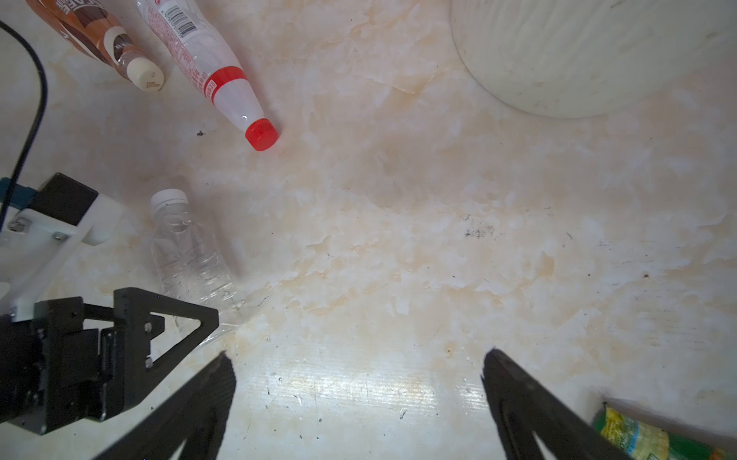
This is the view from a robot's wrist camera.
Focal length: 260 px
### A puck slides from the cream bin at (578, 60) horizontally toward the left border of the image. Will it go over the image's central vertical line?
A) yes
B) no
A)

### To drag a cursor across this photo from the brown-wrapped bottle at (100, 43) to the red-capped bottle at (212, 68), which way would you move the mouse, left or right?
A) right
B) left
A)

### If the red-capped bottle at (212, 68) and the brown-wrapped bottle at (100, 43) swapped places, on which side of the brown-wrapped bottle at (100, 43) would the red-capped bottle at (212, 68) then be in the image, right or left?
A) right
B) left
B)

